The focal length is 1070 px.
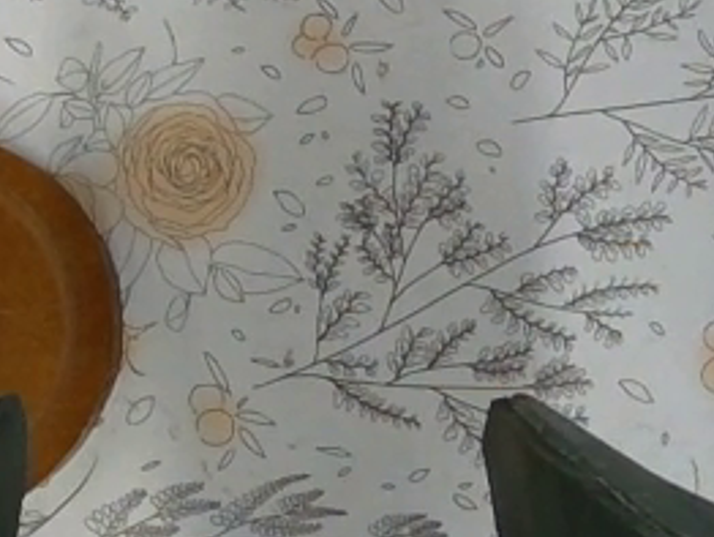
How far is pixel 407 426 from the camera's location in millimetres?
295

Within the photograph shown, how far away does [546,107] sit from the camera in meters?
0.300

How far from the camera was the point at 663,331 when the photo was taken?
297 mm

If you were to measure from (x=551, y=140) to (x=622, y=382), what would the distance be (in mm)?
69

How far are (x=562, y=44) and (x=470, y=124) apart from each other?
0.110 ft

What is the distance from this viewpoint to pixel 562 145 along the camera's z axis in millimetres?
299

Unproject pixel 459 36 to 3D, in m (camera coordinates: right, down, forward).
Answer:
(0.028, -0.064, 0.300)

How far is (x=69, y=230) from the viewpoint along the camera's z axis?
285 millimetres

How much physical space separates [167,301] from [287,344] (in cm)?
3.6

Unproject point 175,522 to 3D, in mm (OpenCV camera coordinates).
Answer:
(-50, 70, 292)

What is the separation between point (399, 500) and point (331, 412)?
0.030 metres

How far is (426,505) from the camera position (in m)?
0.294

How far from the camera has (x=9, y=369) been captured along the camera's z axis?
11.26 inches

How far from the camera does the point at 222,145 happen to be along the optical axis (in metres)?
0.297

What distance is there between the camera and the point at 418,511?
0.294 meters

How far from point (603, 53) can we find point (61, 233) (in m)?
0.156

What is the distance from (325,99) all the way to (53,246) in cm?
8.5

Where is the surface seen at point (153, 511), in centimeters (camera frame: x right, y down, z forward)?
(-5.7, 6.8, 29.2)
